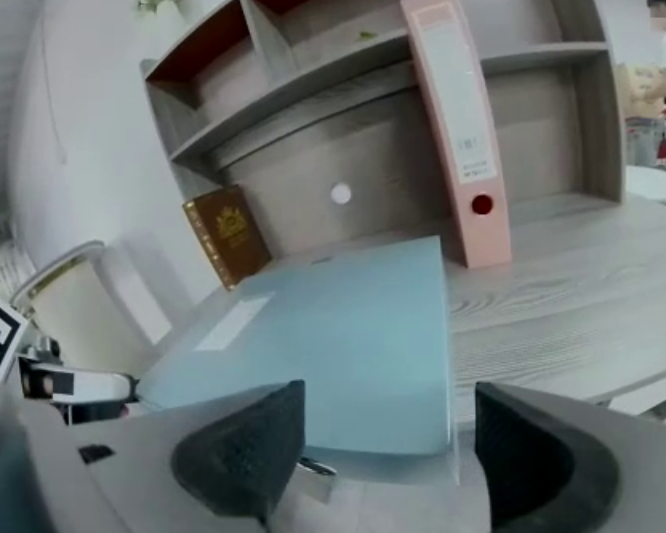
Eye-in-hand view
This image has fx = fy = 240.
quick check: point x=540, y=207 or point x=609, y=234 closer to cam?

point x=609, y=234

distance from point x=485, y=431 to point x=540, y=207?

45.8 centimetres

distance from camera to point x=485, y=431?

6.2 centimetres

